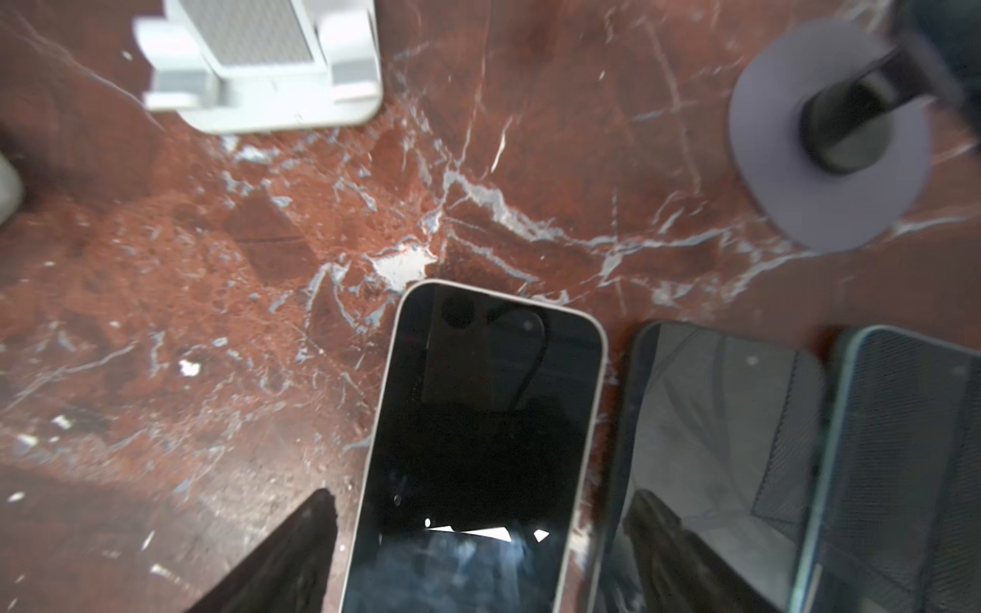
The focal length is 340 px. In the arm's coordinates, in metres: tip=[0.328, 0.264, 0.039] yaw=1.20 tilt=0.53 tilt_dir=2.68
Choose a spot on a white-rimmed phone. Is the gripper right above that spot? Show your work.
White-rimmed phone: pixel (477, 450)
Going straight down, the gripper lands at: (477, 474)
Gap right in the picture ≈ 0.000 m
Gap up in the picture ≈ 0.008 m
Picture right, in the arm's axes = (cos(yaw), sin(yaw)) = (cos(1.20), sin(1.20)) = (0.362, 0.932)
Picture up, in the arm's axes = (-sin(yaw), cos(yaw)) = (-0.932, 0.362)
Move = gap right × picture right + gap up × picture up = 0.000 × (0.362, 0.932) + 0.008 × (-0.932, 0.362) = (-0.007, 0.003) m
Target = tip + move = (0.328, 0.264) + (-0.007, 0.003) = (0.321, 0.267) m
Length of the move = √((-0.007)² + 0.003²) = 0.008 m
Lined up (within 0.02 m)? 0.008 < 0.02, so yes
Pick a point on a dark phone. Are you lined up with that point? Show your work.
Dark phone: pixel (712, 466)
Going straight down, the gripper lands at: (477, 474)
Gap right in the picture ≈ 0.084 m
Gap up in the picture ≈ 0.002 m
Picture right, in the arm's axes = (cos(yaw), sin(yaw)) = (cos(1.20), sin(1.20)) = (0.362, 0.932)
Picture up, in the arm's axes = (-sin(yaw), cos(yaw)) = (-0.932, 0.362)
Move = gap right × picture right + gap up × picture up = 0.084 × (0.362, 0.932) + 0.002 × (-0.932, 0.362) = (0.029, 0.079) m
Target = tip + move = (0.328, 0.264) + (0.029, 0.079) = (0.357, 0.343) m
Length of the move = √(0.029² + 0.079²) = 0.084 m
Lined up (within 0.02 m)? 0.084 ≥ 0.02, so no
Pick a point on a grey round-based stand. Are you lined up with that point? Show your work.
Grey round-based stand: pixel (770, 176)
Going straight down, the gripper lands at: (477, 474)
Gap right in the picture ≈ 0.113 m
Gap up in the picture ≈ 0.102 m
Picture right, in the arm's axes = (cos(yaw), sin(yaw)) = (cos(1.20), sin(1.20)) = (0.362, 0.932)
Picture up, in the arm's axes = (-sin(yaw), cos(yaw)) = (-0.932, 0.362)
Move = gap right × picture right + gap up × picture up = 0.113 × (0.362, 0.932) + 0.102 × (-0.932, 0.362) = (-0.054, 0.142) m
Target = tip + move = (0.328, 0.264) + (-0.054, 0.142) = (0.274, 0.406) m
Length of the move = √((-0.054)² + 0.142²) = 0.152 m
Lined up (within 0.02 m)? 0.152 ≥ 0.02, so no
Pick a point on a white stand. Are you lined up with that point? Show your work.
White stand: pixel (265, 69)
Going straight down, the gripper lands at: (477, 474)
Gap right in the picture ≈ -0.068 m
Gap up in the picture ≈ 0.120 m
Picture right, in the arm's axes = (cos(yaw), sin(yaw)) = (cos(1.20), sin(1.20)) = (0.362, 0.932)
Picture up, in the arm's axes = (-sin(yaw), cos(yaw)) = (-0.932, 0.362)
Move = gap right × picture right + gap up × picture up = -0.068 × (0.362, 0.932) + 0.120 × (-0.932, 0.362) = (-0.136, -0.020) m
Target = tip + move = (0.328, 0.264) + (-0.136, -0.020) = (0.192, 0.244) m
Length of the move = √((-0.136)² + (-0.020)²) = 0.137 m
Lined up (within 0.02 m)? 0.137 ≥ 0.02, so no
